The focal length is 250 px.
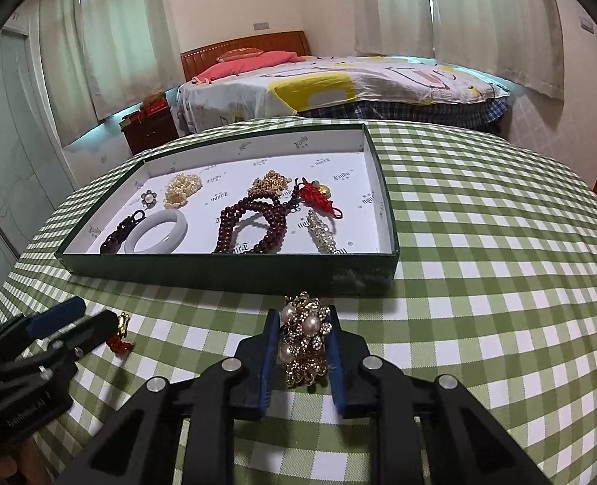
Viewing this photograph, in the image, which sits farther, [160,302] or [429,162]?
[429,162]

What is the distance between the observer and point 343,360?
7.8cm

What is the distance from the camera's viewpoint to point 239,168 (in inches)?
11.49

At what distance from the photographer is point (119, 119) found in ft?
5.646

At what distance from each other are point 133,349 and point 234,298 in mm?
83

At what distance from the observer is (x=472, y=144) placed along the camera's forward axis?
0.964 ft

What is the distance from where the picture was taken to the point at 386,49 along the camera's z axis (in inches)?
55.22

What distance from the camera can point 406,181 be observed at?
0.228 m

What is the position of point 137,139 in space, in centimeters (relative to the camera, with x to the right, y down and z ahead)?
(-136.5, -89.9, 167.7)

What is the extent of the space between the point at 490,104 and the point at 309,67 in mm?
939

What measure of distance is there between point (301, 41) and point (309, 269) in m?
3.071

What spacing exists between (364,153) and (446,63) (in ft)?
5.311

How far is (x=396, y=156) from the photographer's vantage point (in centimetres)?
27.2

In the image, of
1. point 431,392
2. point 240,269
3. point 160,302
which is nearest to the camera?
point 431,392

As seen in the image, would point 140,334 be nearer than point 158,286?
Yes

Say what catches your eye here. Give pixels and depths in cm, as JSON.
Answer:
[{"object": "checked tablecloth", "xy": [492, 261], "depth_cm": 14.2}, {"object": "green tray", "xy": [226, 269], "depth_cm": 13.8}, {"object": "pearl brooch", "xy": [306, 338], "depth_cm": 10.7}]

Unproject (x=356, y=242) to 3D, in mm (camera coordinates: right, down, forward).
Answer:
(40, 0, 172)

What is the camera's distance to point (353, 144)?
278 millimetres
